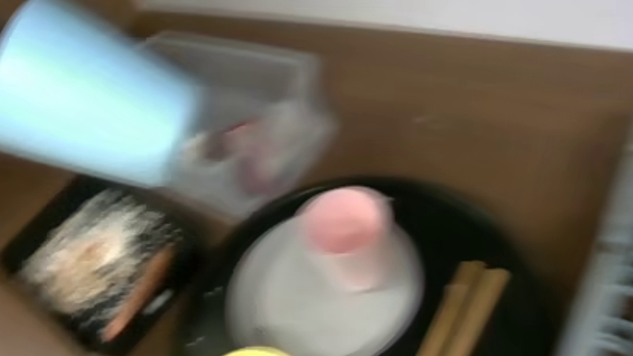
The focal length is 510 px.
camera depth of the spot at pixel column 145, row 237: 25.1 inches.
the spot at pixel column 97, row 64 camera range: 10.5 inches.
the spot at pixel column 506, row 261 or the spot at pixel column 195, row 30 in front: The spot at pixel column 506, row 261.
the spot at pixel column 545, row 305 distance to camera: 17.4 inches.
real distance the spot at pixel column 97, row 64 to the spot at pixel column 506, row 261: 15.3 inches.
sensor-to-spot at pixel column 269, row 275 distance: 21.4 inches.
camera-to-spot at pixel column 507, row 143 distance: 23.1 inches.
